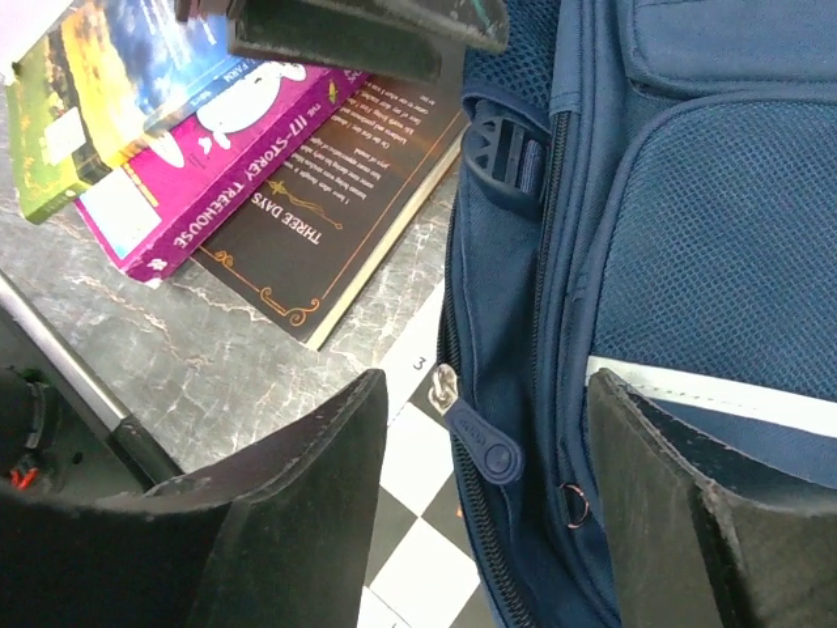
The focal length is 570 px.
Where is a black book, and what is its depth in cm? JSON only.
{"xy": [335, 196], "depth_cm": 29.3}
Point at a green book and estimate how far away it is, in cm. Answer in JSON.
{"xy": [73, 105], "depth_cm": 32.0}
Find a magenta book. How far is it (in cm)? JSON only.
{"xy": [224, 164], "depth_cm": 28.5}
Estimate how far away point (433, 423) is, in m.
0.258
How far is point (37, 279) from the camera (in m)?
0.339
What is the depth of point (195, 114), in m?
0.300
